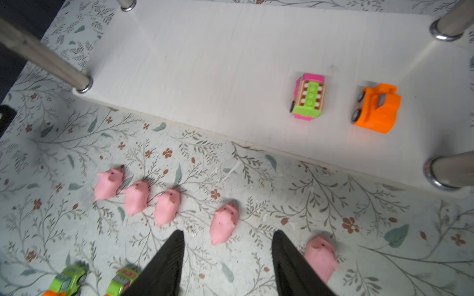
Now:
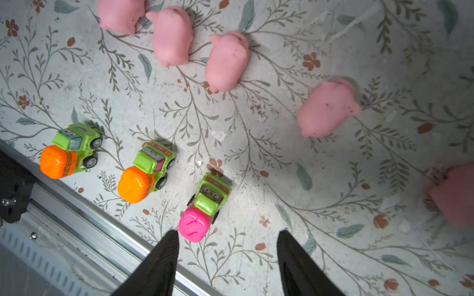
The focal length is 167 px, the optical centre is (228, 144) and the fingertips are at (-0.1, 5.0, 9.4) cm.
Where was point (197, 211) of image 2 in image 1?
out of view
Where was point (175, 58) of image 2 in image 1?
[137, 210]
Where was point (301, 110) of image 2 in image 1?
[211, 227]
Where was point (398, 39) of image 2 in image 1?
[254, 175]
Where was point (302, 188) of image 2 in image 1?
[228, 281]
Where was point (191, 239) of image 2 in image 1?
out of view
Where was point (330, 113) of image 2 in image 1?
[222, 227]
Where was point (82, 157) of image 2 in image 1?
[69, 294]
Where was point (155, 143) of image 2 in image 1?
[124, 269]
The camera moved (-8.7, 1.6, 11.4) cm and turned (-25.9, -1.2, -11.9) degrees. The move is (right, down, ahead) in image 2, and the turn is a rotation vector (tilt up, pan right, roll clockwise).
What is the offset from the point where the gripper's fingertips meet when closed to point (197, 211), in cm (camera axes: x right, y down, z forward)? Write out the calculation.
Match in image 1: out of view, so can't triangulate
Depth ≈ 14.1 cm
Right of the camera ≈ -2.6 cm
Down from the camera ≈ 5.3 cm
Offset = (right, down, depth) - fingertips = (-2.6, 5.3, 14.1) - (-0.1, 5.0, 9.4) = (-2.5, 0.3, 4.7) cm
Between the fingers? no
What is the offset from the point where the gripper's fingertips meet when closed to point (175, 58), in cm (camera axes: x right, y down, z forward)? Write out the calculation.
Match in image 1: (137, 210)
Lens distortion: small, but non-square pixels can throw off triangulation
Depth ≈ 14.2 cm
Right of the camera ≈ -4.5 cm
Down from the camera ≈ -6.8 cm
Offset = (right, down, depth) - fingertips = (-4.5, -6.8, 14.2) - (-0.1, 5.0, 9.4) = (-4.4, -11.8, 4.8) cm
Between the fingers? no
